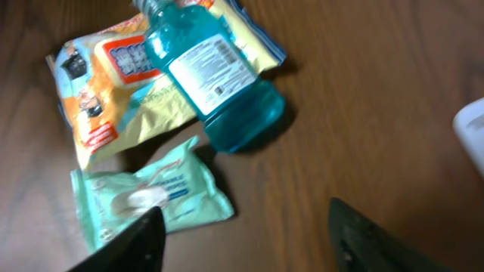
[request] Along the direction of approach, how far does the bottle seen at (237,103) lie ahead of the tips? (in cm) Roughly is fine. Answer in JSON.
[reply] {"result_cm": 14}
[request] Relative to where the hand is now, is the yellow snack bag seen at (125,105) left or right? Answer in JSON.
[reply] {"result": "left"}
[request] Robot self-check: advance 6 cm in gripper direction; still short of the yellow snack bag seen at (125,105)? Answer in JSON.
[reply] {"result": true}
